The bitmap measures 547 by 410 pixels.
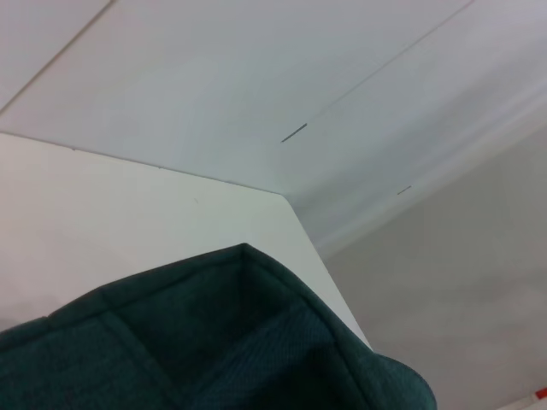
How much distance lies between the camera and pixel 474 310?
1532mm

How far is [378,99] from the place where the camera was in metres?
0.728

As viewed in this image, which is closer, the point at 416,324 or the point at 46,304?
the point at 46,304

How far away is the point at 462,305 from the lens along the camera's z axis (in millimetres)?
1541

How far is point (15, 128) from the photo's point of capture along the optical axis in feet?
1.442

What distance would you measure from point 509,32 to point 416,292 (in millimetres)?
998

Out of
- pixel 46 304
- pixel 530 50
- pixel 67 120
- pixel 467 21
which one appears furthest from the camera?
pixel 530 50

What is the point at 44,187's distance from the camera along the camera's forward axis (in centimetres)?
44.5

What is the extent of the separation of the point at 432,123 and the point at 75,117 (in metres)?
0.665

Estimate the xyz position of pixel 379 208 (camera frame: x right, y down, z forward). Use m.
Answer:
(0.302, 0.003, 1.409)

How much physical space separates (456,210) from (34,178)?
130.4cm

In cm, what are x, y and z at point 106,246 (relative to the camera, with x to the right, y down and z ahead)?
(-14.5, 3.5, 46.9)

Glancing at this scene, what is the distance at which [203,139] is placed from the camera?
0.605 m

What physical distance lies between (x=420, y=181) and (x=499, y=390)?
704 mm

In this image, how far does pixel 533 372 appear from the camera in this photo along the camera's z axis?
4.937 feet

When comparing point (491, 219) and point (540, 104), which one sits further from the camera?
point (491, 219)

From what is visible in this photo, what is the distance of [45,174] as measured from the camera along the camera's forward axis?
455mm

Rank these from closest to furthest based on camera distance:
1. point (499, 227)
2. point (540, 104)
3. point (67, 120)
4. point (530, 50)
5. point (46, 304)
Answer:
point (46, 304)
point (67, 120)
point (530, 50)
point (540, 104)
point (499, 227)

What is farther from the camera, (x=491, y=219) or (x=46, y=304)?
(x=491, y=219)

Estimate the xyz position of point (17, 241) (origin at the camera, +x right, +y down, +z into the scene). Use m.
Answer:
(-0.186, 0.025, 0.390)

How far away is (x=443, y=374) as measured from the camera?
62.18 inches

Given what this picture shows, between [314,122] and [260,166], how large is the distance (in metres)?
0.110

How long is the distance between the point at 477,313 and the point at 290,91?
1.189 m
